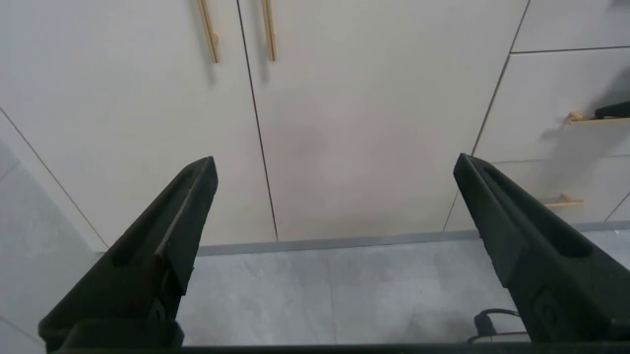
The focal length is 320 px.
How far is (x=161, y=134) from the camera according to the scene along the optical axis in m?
0.657

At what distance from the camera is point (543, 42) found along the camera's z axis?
57.8cm

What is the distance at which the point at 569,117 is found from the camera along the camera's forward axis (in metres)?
0.693

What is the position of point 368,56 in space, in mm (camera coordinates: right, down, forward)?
(100, -230, 590)

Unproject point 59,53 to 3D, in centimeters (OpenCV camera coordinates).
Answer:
(-42.2, -21.2, 52.7)

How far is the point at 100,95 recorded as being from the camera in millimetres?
586

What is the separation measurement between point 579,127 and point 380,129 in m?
0.451

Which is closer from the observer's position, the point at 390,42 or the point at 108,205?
the point at 390,42

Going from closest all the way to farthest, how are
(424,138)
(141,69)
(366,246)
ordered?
(141,69)
(424,138)
(366,246)

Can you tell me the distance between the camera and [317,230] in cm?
93.3

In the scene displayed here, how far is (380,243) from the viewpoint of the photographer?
3.359 ft

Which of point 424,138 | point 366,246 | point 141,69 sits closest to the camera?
point 141,69

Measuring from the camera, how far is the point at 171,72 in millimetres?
560

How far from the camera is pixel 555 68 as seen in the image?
0.611m

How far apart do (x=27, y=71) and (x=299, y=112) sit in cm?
47.3

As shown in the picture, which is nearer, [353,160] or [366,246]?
[353,160]

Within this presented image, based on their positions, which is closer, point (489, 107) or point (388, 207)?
point (489, 107)

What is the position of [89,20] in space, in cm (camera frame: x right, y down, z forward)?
(-35.0, -25.1, 49.4)

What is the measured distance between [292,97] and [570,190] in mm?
777

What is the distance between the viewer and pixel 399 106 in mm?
665

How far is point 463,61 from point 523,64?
0.122 m

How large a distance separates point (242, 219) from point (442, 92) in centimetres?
56.8

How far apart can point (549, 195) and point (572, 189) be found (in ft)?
0.172
